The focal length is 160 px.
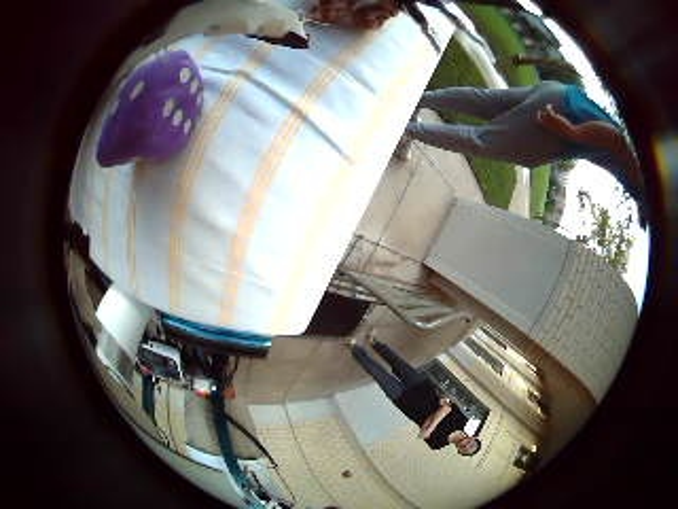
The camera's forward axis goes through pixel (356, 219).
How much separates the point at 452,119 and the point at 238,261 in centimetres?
179.2

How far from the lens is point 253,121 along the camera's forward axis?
0.097 m

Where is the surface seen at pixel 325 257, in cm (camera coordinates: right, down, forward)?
(-3.2, 2.5, 17.3)

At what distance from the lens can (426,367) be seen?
384.9 cm

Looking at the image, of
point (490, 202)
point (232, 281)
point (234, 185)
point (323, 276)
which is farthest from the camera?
point (490, 202)

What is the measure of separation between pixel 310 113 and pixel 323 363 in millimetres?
2082

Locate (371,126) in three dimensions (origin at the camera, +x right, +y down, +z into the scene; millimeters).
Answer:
(18, -113, 145)

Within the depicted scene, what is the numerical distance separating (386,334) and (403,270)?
3.055 ft

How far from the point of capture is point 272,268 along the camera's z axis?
148 mm

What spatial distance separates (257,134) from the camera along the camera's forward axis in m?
0.103

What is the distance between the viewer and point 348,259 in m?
1.114

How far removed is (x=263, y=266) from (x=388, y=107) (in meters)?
0.215

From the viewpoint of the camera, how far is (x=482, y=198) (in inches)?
71.32

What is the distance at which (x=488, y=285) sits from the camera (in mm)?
997

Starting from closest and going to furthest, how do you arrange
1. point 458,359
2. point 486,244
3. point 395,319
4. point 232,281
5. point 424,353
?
1. point 232,281
2. point 486,244
3. point 395,319
4. point 424,353
5. point 458,359

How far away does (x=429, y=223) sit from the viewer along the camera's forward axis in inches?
55.49

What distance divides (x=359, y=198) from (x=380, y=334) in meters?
1.961

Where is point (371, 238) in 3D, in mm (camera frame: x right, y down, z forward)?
(128, 26, 1151)

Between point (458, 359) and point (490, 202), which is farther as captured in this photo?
point (458, 359)

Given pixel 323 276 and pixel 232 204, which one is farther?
pixel 323 276

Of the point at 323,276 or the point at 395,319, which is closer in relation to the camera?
the point at 323,276

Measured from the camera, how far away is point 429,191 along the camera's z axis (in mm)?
1269

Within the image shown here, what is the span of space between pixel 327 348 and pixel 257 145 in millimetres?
1774
